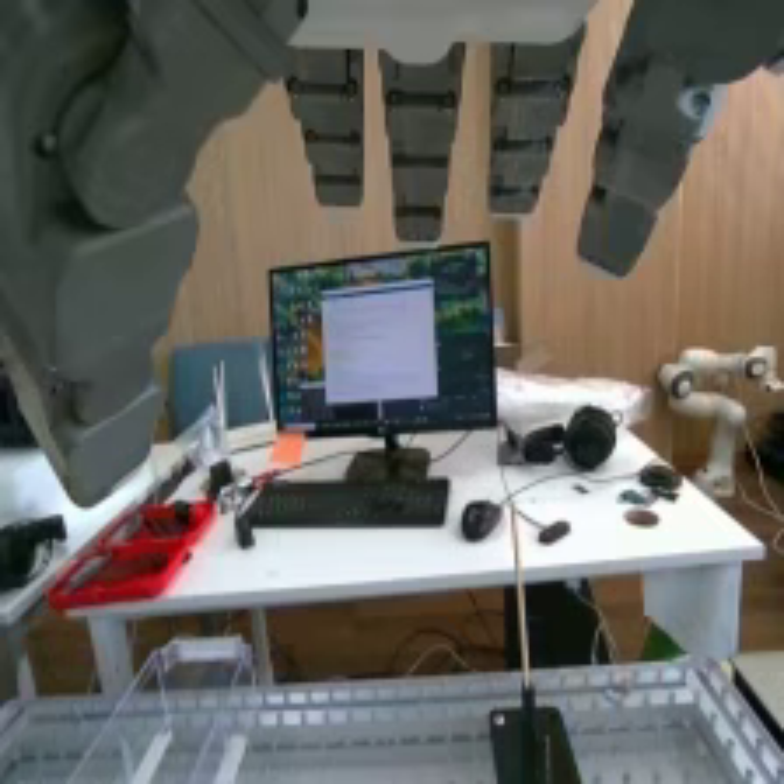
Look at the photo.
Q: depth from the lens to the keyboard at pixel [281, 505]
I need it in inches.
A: 41.6 in
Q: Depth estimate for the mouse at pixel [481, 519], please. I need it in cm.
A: 88.6 cm
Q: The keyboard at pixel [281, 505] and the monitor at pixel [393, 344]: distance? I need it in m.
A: 0.377 m
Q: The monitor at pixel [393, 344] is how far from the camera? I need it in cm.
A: 114.1 cm
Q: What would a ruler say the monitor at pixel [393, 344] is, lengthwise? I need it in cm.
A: 52.8 cm
